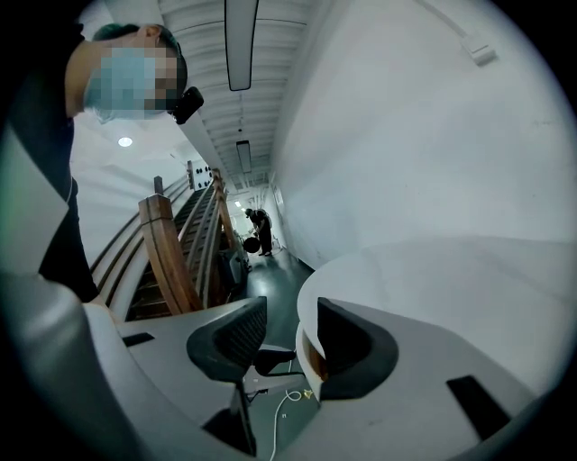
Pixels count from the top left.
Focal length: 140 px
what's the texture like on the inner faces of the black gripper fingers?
they have a ribbed texture with lots of fine ridges.
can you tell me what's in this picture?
a fisheye view down a white-walled hallway with a staircase on the left, a masked person leaning in close, another person farther back, and black gripper fingers in front.
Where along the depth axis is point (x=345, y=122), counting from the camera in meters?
0.713
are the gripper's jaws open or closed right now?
open
